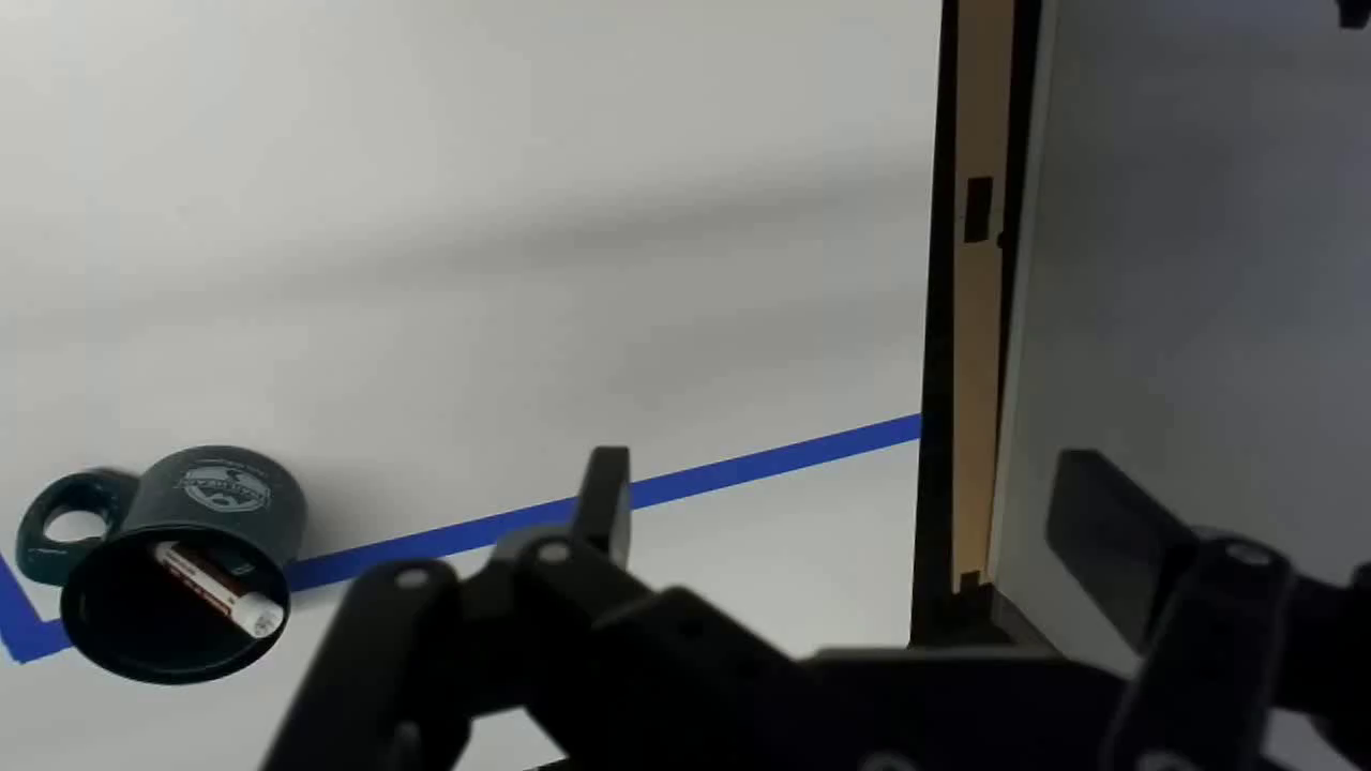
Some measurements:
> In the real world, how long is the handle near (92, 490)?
0.072 m
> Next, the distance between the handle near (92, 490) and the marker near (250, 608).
0.124 m
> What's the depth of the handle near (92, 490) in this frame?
0.441 m
